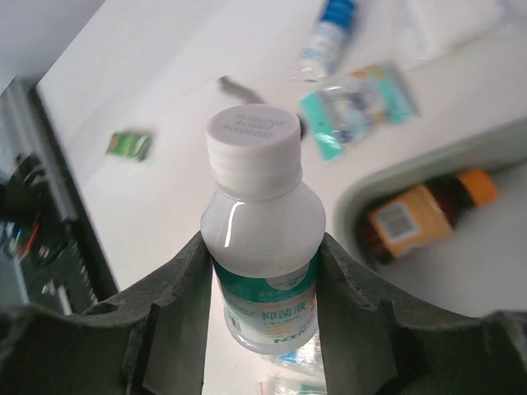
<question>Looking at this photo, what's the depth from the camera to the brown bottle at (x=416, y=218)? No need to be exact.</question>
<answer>27 centimeters, roughly.</answer>
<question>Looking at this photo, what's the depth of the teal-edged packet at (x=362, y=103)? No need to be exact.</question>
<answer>34 centimeters, roughly.</answer>
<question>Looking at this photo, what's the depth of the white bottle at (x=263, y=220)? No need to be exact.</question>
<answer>11 centimeters, roughly.</answer>
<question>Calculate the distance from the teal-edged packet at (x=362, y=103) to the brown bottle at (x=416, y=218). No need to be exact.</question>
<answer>I get 13 centimeters.</answer>
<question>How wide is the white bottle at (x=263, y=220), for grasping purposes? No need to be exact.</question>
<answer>roughly 4 centimeters</answer>
